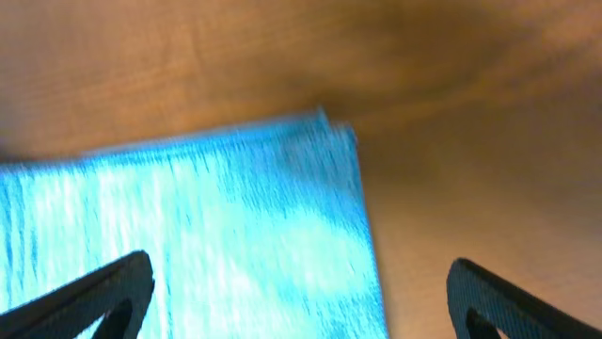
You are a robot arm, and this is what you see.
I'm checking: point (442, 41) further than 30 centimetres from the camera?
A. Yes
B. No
B
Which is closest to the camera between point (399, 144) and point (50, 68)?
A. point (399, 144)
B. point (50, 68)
A
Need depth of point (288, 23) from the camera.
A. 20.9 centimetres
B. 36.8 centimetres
A
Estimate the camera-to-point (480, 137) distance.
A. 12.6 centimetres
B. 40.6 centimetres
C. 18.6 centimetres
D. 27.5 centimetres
C
